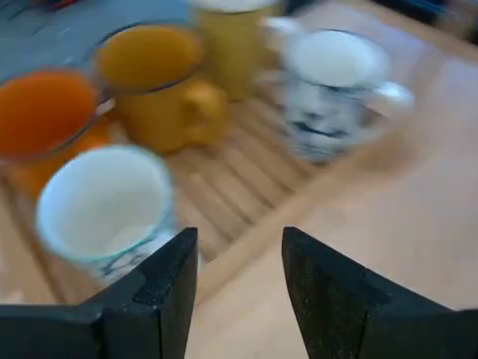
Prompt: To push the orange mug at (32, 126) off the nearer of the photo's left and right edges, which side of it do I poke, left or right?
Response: right

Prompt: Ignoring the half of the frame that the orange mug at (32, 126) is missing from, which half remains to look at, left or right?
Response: left

